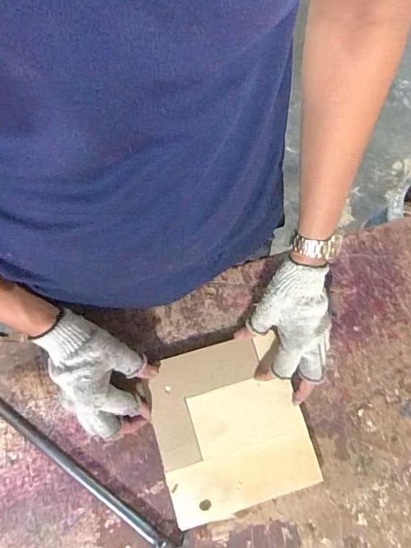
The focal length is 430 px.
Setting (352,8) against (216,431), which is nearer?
(352,8)

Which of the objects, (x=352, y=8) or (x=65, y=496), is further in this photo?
(x=65, y=496)

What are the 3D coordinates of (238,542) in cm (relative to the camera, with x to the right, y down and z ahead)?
(3.9, 31.4, 50.1)

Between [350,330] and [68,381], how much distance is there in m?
0.358

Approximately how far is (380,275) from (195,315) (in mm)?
259

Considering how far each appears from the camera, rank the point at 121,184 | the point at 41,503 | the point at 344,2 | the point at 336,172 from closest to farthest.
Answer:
the point at 121,184 → the point at 344,2 → the point at 336,172 → the point at 41,503

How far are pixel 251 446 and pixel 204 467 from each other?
61 mm

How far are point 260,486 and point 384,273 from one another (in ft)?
1.047

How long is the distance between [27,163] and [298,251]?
305mm

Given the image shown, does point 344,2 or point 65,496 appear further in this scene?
point 65,496

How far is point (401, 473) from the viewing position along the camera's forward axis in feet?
1.731

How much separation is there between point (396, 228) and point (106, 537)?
540 millimetres

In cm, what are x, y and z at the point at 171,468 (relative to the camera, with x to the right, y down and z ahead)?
(-4.0, 22.6, 49.8)

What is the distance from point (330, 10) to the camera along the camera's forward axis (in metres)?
0.346

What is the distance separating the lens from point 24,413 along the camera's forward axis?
1.685ft

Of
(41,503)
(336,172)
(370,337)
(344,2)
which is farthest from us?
(370,337)

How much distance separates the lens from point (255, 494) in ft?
1.640

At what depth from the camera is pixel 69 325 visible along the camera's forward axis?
460 millimetres

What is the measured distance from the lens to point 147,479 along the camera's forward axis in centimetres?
51.1

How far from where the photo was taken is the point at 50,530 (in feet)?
1.611

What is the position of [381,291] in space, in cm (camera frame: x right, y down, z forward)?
(23.8, 2.4, 57.9)

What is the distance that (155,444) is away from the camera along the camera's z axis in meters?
0.519

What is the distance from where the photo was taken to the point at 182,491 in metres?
0.494
